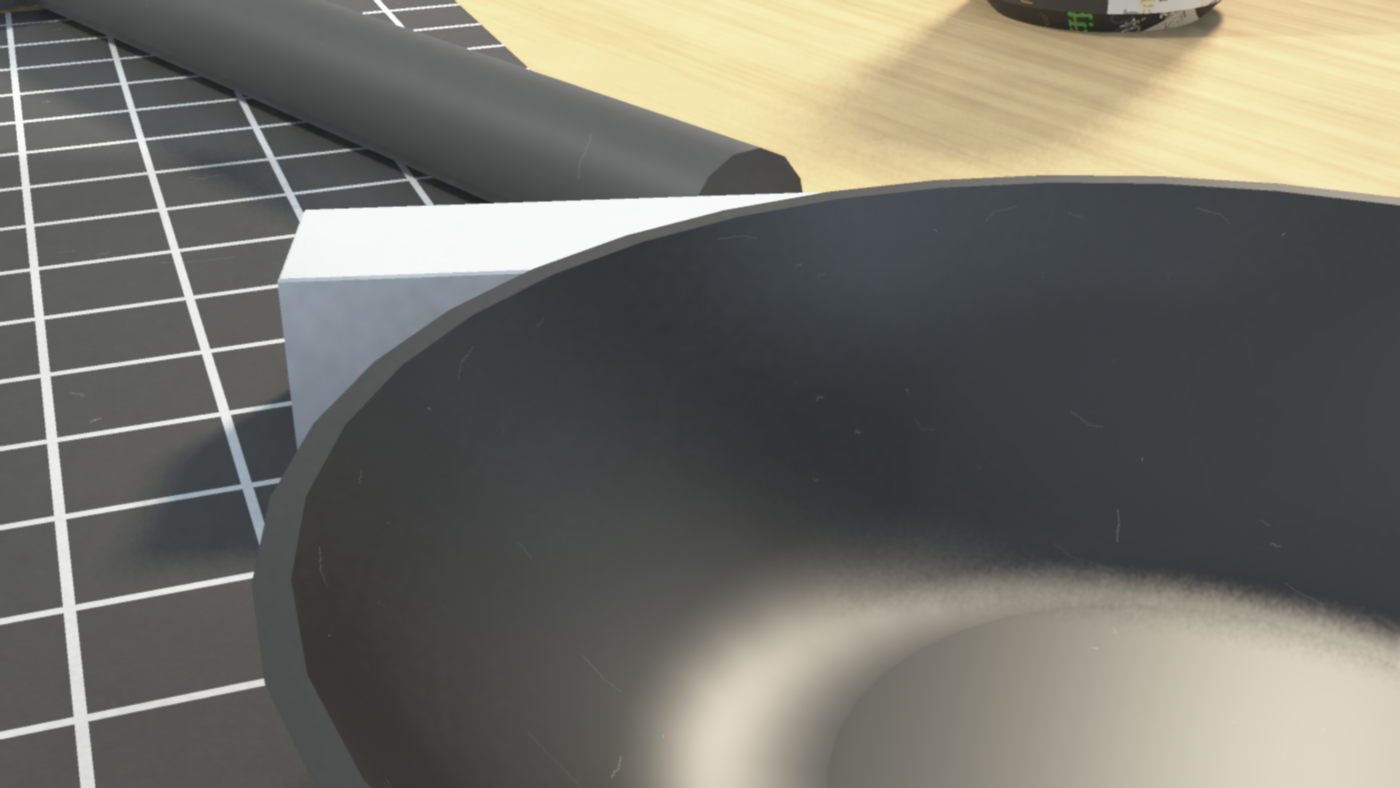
Q1. I wonder if the point at [104, 675] is further away from the camera than the point at [1296, 62]. (yes/no)
A1. no

Q2. how far away is the point at [194, 252] from the camera in this shot
Measure in cm.
A2. around 31.3 cm

Q3. Which one is less deep in the scene, the point at [458, 303] or the point at [1347, 570]?
A3. the point at [1347, 570]

